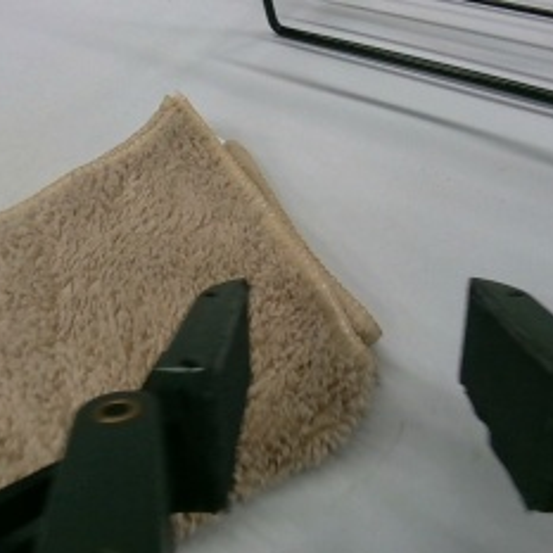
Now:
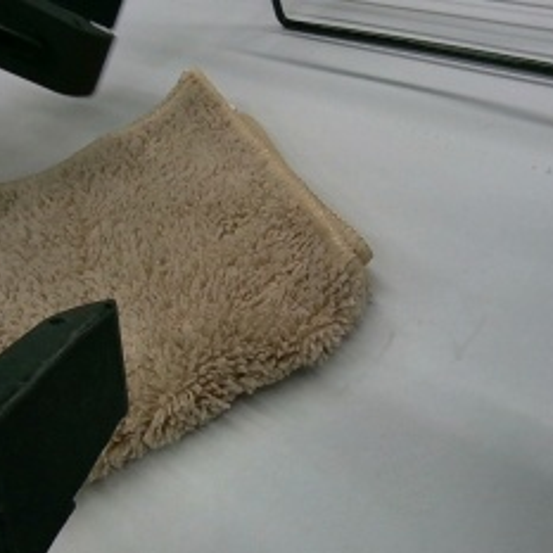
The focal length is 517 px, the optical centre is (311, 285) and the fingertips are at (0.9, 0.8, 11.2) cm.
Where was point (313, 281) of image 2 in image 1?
[317, 373]
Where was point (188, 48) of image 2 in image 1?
[168, 55]
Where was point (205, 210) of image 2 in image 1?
[192, 273]
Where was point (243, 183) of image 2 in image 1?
[235, 242]
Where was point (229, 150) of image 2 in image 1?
[218, 196]
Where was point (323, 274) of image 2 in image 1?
[329, 368]
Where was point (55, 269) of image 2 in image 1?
[22, 339]
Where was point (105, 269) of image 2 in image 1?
[79, 342]
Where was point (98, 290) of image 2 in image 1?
[71, 370]
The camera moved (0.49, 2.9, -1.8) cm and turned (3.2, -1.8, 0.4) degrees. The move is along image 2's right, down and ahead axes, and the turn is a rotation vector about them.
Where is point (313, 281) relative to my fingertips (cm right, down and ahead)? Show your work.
Match in image 1: (317, 373)
Lens distortion: small
Corrected for the turn = (317, 373) rotated by (-3.2, 1.8, -0.4) degrees = (334, 403)
Disparity in y = 403 - 281 = 122 px
Pixels from centre = 403 - 285 = 118 px
Depth = (focal length · move down - pixels from centre · move ahead) / disparity = (517 · 2.9 - 118 · (-1.8)) / 122 = (1499.3 - (-212.4)) / 122 = 1711.7 / 122 = 14.0 cm
Right of the camera = (x - centre x) · depth / focal length = (313 - 311) · 14.0 / 517 = 0.1 cm
Down from the camera = (y - centre y) · depth / focal length = (281 - 285) · 14.0 / 517 = -0.1 cm
From the fingertips = (right, down, depth) - fingertips = (0.1, -0.1, 14.0) - (0.9, 0.8, 11.2) = (-0.8, -0.9, 2.8) cm
Between the fingers? no
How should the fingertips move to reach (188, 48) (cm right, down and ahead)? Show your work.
Match in image 1: (168, 55)
Lens distortion: small
Corrected for the turn = (168, 55) rotated by (-3.2, 1.8, -0.4) degrees = (187, 91)
Disparity in y = 91 - 48 = 43 px
Pixels from centre = 91 - 285 = -194 px
Depth = (focal length · move down - pixels from centre · move ahead) / disparity = (517 · 2.9 - (-194) · (-1.8)) / 43 = (1499.3 - 349.2) / 43 = 1150.1 / 43 = 26.7 cm
Right of the camera ≈ -6.4 cm
Down from the camera ≈ -12.4 cm
From the fingertips = (right, down, depth) - fingertips = (-6.4, -12.4, 26.7) - (0.9, 0.8, 11.2) = (-7.3, -13.2, 15.5) cm
Between the fingers? no
